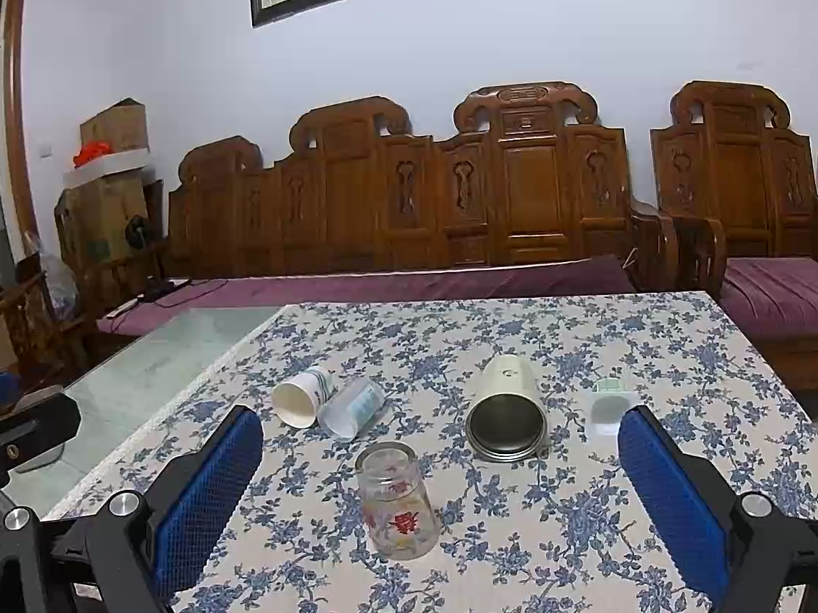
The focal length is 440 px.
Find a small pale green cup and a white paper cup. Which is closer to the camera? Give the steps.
Small pale green cup: pixel (610, 405), depth ≈ 48.0 cm
White paper cup: pixel (300, 395), depth ≈ 56.7 cm
Comparison: 48.0 < 56.7
Answer: small pale green cup
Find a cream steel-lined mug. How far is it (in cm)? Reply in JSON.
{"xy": [507, 407], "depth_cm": 50.0}
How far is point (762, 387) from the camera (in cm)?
50.3
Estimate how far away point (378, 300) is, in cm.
135.7
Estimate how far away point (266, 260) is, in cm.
182.6
